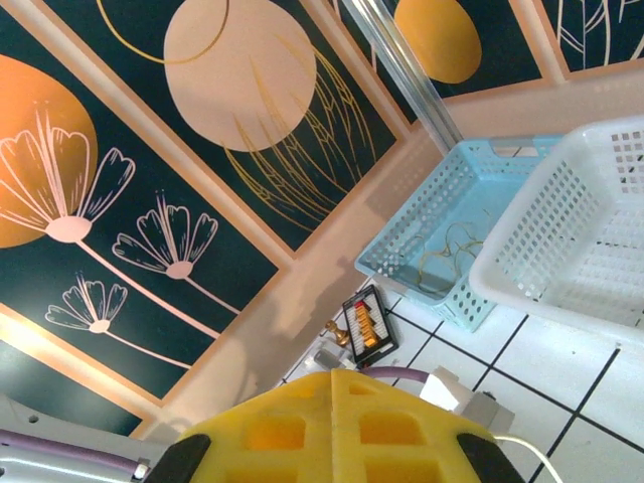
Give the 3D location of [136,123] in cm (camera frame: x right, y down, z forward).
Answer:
(-28.0, -18.5, 59.7)

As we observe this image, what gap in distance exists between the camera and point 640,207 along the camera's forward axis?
1.525 ft

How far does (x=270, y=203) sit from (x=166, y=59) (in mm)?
276

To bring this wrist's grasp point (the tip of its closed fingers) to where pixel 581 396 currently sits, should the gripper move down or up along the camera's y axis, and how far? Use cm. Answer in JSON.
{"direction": "down", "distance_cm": 11.1}

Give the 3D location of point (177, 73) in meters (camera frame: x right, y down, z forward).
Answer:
(-0.223, -0.265, 0.609)

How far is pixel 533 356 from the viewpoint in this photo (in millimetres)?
435

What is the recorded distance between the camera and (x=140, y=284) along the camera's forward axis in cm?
64.1

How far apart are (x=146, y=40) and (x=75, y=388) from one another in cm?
55.0

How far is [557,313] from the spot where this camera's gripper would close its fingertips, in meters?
0.315

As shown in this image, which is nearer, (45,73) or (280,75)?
(45,73)

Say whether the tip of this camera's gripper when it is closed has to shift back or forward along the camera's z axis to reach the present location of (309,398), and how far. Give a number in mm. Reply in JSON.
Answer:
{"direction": "back", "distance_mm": 17}

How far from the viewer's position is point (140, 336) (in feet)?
2.153

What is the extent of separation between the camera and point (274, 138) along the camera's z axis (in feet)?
2.280

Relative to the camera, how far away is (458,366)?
0.488 m

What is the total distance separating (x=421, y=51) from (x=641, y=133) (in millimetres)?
411

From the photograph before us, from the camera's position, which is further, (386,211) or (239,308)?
(386,211)

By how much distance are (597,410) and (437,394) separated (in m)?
0.236

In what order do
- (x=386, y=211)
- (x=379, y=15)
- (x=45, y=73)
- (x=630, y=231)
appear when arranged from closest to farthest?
(x=630, y=231)
(x=45, y=73)
(x=379, y=15)
(x=386, y=211)

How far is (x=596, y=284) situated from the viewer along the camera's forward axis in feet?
1.445

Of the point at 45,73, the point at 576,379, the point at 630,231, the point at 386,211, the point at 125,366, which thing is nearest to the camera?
the point at 576,379

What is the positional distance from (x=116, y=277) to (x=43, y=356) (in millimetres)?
157

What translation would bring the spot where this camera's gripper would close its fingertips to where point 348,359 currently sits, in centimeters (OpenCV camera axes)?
(3.8, 13.7, 50.5)

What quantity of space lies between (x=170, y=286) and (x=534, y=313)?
540mm

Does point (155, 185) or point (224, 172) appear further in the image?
point (224, 172)

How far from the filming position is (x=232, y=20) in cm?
62.9

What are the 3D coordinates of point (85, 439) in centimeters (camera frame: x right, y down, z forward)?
(-16.8, 13.8, 28.0)

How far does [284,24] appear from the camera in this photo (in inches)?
26.15
